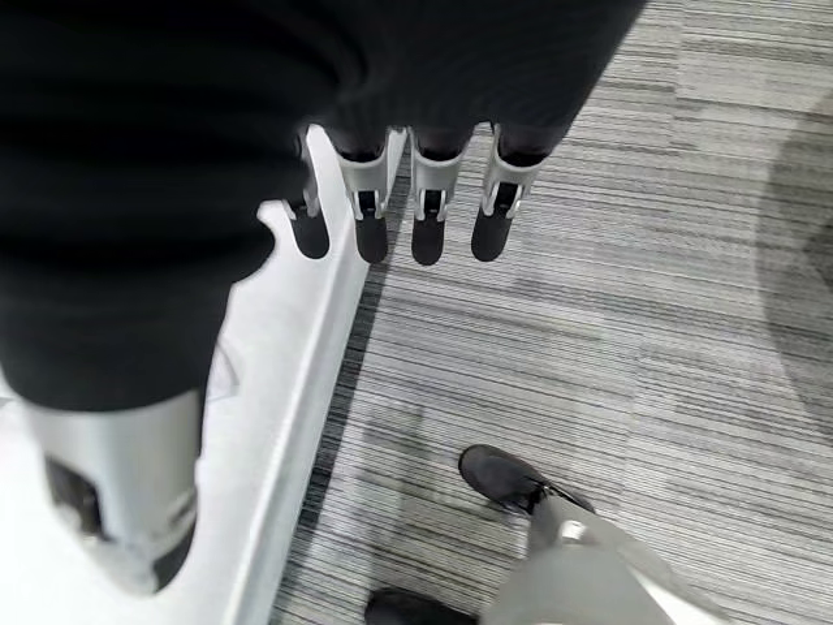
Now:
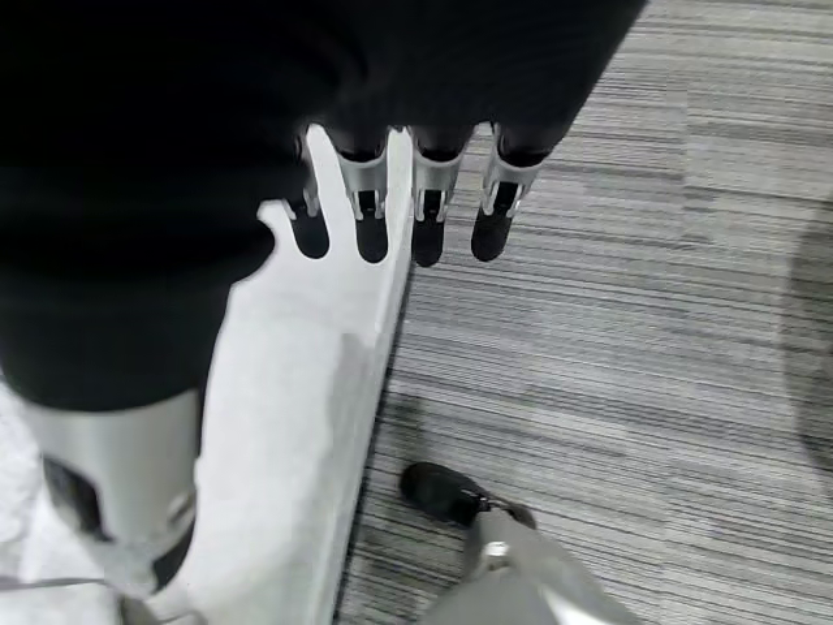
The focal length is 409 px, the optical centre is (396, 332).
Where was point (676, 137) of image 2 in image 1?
[669, 52]
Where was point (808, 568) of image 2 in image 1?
[770, 440]
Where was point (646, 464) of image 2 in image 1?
[620, 347]
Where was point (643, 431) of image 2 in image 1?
[620, 319]
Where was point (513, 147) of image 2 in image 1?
on the gripper
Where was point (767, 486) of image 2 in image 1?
[733, 367]
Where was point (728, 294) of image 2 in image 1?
[709, 197]
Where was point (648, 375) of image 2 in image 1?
[629, 270]
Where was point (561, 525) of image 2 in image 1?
[539, 400]
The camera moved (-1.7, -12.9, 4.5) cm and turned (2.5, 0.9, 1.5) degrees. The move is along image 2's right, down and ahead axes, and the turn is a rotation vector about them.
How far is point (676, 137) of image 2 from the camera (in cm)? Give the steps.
Match in image 1: (669, 52)
Lens distortion: small
Corrected for the turn = (669, 52) rotated by (-2.5, -0.9, -1.5) degrees = (645, 73)
Parallax in y = 73 - 137 = -64 px
Pixels from centre = 73 - 332 = -259 px
Depth = (focal length * move down - pixels from centre * move ahead) / parallax = (409 * (-12.9) - (-259) * 4.5) / (-64) = (-5276.1 - (-1165.5)) / (-64) = -4110.6 / (-64) = 64.2 cm
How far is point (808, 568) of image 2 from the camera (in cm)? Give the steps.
Match in image 1: (770, 440)
Lens distortion: too large to triangulate
Depth by eye: about 46.7 cm
